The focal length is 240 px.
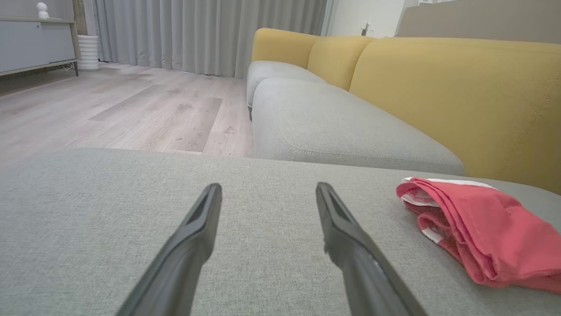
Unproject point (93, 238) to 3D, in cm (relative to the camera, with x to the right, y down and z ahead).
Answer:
(-16.8, 7.2, 20.0)

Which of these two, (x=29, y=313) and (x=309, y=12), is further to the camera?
(x=309, y=12)

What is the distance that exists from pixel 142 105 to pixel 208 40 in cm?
183.6

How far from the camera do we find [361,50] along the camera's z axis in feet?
5.225

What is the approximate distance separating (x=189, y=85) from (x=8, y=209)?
101.82 inches

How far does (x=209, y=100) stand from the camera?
213.0 centimetres

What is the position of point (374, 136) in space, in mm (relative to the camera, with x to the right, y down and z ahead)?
(260, -57, 690)

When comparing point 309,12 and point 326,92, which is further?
point 309,12

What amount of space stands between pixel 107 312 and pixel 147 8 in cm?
375.2

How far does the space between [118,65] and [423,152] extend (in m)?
3.594

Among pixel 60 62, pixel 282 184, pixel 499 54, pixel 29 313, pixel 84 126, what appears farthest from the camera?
pixel 60 62

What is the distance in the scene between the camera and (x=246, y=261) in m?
0.205

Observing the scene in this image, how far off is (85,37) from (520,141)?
3311 millimetres

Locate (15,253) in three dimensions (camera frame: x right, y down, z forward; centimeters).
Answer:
(-21.8, 7.8, 17.3)

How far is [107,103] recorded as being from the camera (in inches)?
65.05

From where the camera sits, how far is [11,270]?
0.159m

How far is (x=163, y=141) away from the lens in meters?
1.253

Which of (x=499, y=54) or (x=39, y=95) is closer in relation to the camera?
(x=499, y=54)

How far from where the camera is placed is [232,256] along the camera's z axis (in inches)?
8.15

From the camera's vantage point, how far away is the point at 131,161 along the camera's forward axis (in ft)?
1.125

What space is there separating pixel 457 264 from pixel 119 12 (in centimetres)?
394.3

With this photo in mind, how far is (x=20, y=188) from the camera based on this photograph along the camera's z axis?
246 millimetres

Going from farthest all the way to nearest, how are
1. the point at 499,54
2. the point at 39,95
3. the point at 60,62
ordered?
1. the point at 60,62
2. the point at 39,95
3. the point at 499,54
